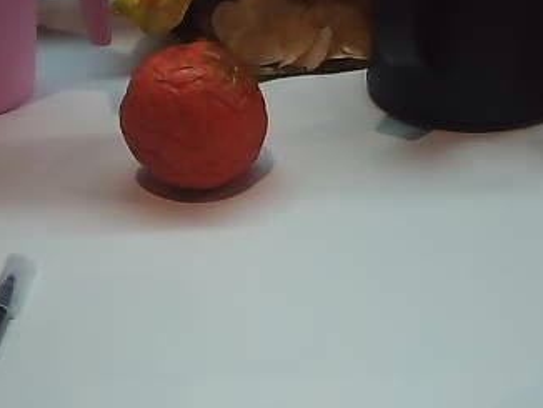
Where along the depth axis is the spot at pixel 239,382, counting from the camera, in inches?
Approximately 11.2 in.
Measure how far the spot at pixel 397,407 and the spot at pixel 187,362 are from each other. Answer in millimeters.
Approximately 84 mm.
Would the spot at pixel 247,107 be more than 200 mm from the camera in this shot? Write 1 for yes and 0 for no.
1
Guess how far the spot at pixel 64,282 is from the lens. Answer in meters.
Approximately 0.343 m.
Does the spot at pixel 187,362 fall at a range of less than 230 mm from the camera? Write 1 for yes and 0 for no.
0
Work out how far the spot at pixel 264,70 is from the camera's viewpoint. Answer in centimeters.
Approximately 53.1 cm.
